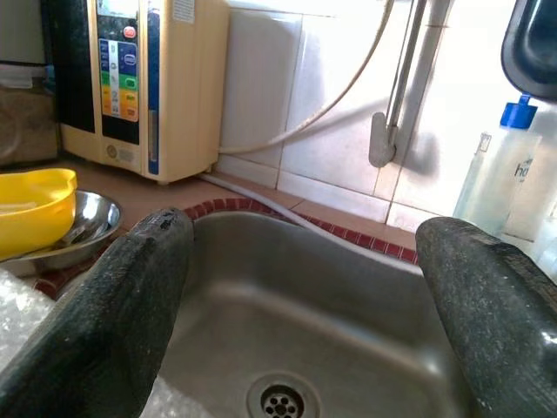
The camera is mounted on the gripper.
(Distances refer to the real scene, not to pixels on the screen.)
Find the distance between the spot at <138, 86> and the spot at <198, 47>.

9.9 centimetres

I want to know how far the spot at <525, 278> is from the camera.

6.6 centimetres

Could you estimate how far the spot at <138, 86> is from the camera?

46.5 centimetres

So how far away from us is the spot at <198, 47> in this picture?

48.4 centimetres

